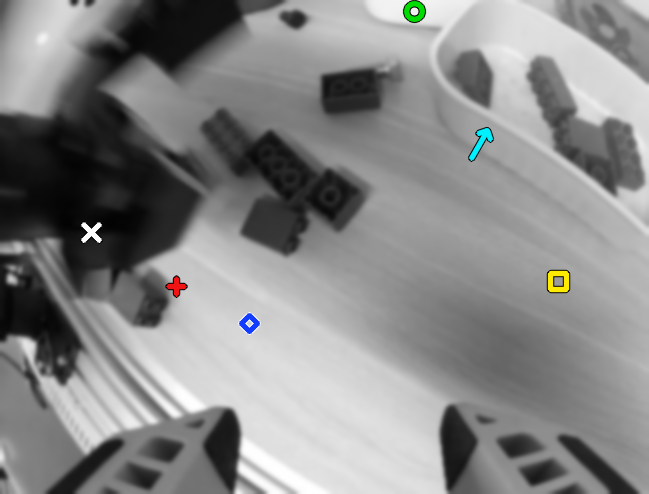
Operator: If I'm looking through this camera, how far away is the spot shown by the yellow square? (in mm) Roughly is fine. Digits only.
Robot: 212
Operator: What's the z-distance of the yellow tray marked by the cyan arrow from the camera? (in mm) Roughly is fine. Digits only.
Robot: 199
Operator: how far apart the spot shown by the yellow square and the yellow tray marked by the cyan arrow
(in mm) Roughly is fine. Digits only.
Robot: 122
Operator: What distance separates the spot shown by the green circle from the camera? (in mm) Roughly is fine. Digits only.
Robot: 258
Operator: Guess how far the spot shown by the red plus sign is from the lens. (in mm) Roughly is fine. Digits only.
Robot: 266
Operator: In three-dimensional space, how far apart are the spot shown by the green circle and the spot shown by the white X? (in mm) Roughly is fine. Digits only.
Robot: 324
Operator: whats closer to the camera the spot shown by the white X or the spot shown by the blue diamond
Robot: spot shown by the white X
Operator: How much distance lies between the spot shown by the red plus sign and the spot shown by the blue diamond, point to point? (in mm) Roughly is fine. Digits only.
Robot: 77
